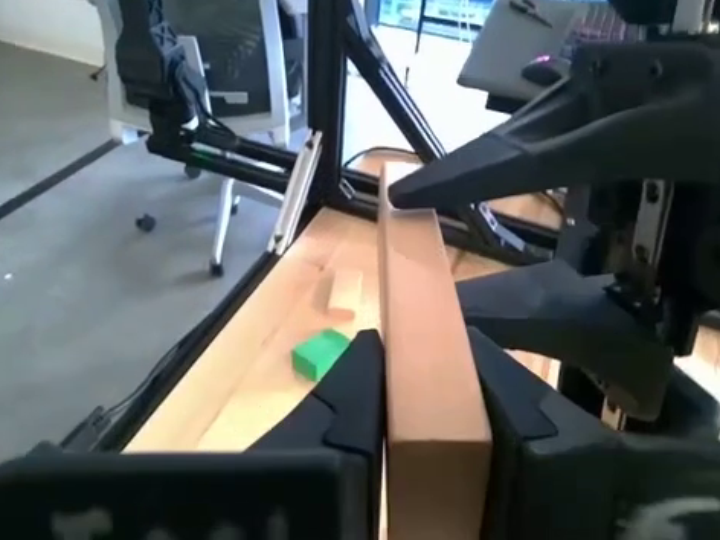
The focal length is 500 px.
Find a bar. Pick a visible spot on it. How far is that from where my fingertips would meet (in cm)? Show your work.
Where the fingertips would meet: pixel (413, 350), depth ≈ 10.9 cm
Bar: pixel (432, 374), depth ≈ 8.1 cm
Forward = object depth - fingertip depth = 8.1 - 10.9 = -2.8 cm
Right of the fingertips ≈ 0.0 cm
Down from the fingertips ≈ -0.1 cm
Distance = √(forward² + right² + down²) = √((-2.8)² + 0.0² + (-0.1)²) = 2.8 cm
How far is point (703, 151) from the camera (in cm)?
11.8
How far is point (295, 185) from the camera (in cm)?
58.8
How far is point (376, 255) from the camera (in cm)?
59.7
